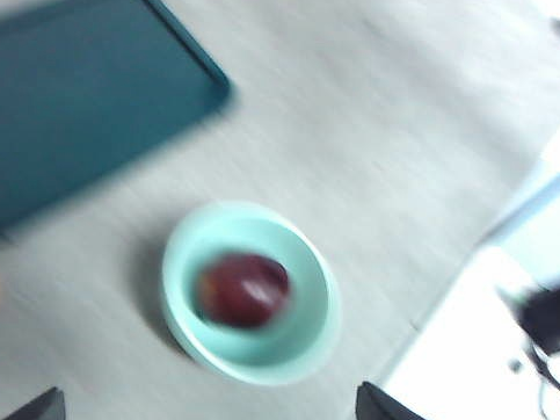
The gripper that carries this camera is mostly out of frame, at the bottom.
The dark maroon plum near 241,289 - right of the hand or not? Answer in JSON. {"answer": true}
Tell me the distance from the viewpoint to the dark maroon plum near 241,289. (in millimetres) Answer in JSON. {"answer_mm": 336}
